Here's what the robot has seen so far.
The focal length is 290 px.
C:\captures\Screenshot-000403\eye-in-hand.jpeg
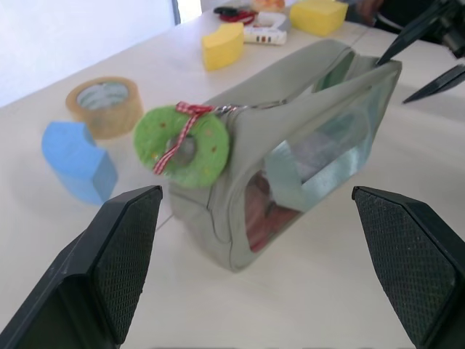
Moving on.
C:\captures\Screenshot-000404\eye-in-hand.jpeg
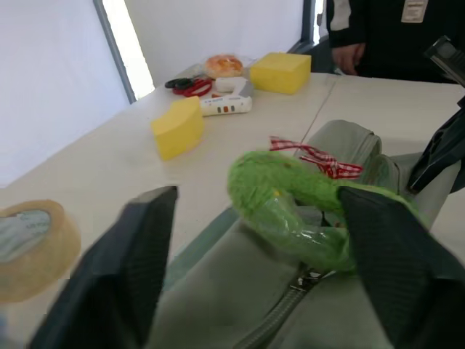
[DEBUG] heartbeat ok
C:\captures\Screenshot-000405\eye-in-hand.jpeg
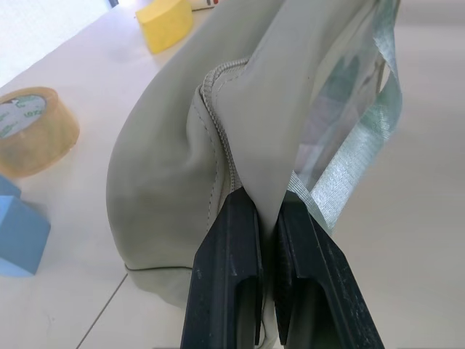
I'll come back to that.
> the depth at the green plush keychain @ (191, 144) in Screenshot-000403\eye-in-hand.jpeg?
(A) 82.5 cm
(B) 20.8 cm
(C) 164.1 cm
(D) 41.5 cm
B
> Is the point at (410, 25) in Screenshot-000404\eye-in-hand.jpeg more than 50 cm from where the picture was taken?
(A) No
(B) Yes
B
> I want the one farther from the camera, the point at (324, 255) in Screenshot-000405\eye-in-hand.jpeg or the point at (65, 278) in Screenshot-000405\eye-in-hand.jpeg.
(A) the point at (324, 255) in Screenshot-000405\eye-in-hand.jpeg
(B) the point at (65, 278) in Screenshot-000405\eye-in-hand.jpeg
B
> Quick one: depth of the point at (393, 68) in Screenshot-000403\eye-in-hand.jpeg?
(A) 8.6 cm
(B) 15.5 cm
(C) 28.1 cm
C
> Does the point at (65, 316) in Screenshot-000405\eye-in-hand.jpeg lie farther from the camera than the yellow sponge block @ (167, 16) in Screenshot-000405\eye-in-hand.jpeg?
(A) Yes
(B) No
B
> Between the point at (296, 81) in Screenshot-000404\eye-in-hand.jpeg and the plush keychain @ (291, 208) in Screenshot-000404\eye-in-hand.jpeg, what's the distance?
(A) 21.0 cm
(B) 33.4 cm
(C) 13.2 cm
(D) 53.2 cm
D
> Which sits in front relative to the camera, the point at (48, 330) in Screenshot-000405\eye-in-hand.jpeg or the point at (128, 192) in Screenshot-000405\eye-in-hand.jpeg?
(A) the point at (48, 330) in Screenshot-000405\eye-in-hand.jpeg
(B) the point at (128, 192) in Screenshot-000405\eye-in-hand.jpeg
B
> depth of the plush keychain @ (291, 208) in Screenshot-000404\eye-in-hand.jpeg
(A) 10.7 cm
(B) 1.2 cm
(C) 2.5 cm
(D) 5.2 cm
A
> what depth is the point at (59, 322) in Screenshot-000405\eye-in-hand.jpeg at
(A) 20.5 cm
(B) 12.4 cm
A
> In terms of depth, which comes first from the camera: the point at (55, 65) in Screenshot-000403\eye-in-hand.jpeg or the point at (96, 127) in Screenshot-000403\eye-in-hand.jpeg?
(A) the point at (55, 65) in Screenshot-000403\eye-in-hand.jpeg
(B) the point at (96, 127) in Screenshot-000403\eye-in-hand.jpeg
B
